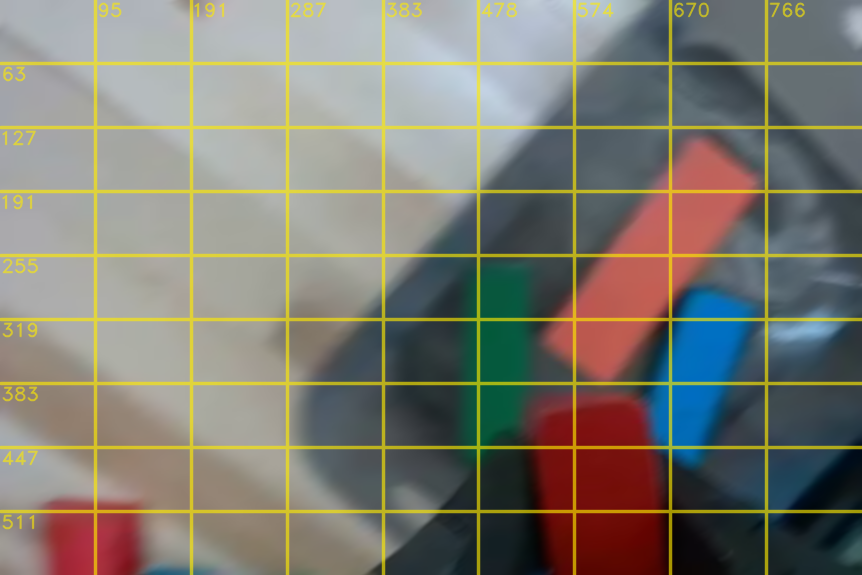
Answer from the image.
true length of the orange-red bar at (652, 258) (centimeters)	9
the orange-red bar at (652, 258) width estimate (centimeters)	3
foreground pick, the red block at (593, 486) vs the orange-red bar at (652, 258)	red block
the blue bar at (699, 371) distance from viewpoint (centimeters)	23
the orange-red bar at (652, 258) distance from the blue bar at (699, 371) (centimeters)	5
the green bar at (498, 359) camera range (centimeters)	23
